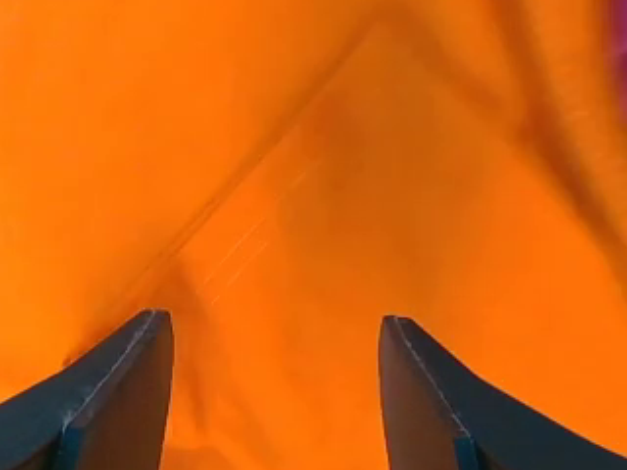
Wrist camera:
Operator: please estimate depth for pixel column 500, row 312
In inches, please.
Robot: The distance between the lens and pixel column 500, row 312 is 8.4 in.
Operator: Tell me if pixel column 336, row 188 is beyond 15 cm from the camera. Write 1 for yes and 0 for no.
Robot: 1
